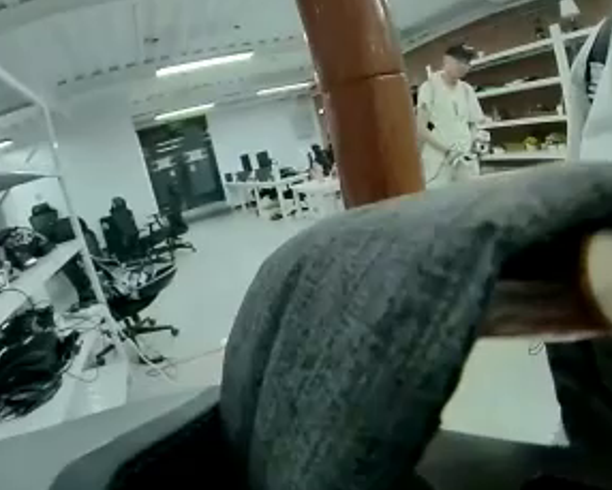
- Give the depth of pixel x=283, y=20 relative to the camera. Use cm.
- approximately 365.0 cm
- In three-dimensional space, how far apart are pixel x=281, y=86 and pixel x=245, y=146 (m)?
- approximately 1.237 m
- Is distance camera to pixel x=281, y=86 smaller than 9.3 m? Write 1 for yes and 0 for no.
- 1
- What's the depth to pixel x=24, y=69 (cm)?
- approximately 217.4 cm
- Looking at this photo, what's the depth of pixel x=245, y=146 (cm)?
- approximately 527.9 cm
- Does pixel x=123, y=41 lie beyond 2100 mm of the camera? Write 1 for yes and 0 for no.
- 1
